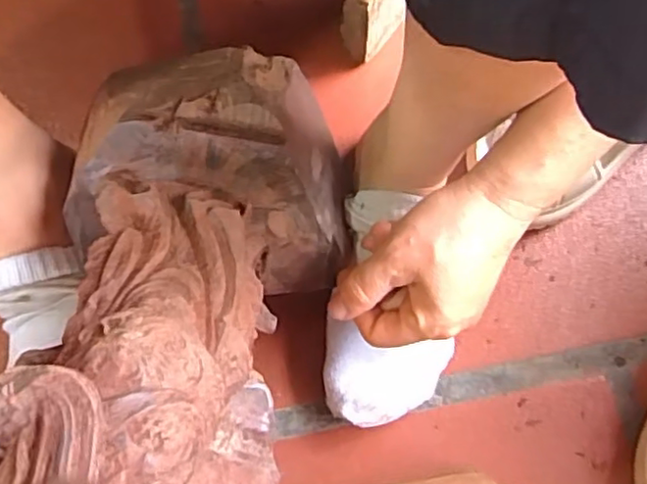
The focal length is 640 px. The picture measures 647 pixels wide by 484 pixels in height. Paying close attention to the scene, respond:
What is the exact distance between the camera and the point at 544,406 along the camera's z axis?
0.43m

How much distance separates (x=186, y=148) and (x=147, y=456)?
0.600 feet

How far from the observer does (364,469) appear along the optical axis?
43.0 centimetres

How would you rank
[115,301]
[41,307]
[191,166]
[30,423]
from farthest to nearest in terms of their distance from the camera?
[41,307] > [191,166] > [115,301] > [30,423]

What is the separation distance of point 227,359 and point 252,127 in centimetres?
13.7

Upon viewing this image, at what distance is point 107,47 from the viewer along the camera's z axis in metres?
0.55

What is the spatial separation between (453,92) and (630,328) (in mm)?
254

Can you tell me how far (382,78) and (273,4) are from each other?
13.0 cm

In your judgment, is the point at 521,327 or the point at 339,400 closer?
the point at 339,400

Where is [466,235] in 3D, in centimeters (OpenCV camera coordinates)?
(7.2, -0.4, 32.2)

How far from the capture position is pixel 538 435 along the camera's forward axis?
1.412ft

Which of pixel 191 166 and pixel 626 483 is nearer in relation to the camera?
pixel 191 166

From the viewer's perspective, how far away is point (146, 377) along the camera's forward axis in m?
0.22

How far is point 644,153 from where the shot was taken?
1.597ft

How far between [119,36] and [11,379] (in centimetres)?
41.1

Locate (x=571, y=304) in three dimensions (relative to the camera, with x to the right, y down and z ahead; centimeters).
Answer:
(17.7, 4.4, 45.5)

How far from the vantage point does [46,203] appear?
1.336 feet

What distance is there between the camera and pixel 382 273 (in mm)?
338

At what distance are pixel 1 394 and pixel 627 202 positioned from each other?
43.5 cm

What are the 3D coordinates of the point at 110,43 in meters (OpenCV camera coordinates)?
(-0.183, -0.172, 0.551)

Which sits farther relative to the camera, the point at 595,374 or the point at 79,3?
the point at 79,3

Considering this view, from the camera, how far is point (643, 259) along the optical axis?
46.7 centimetres

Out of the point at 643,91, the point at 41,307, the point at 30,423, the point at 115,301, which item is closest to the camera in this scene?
the point at 643,91
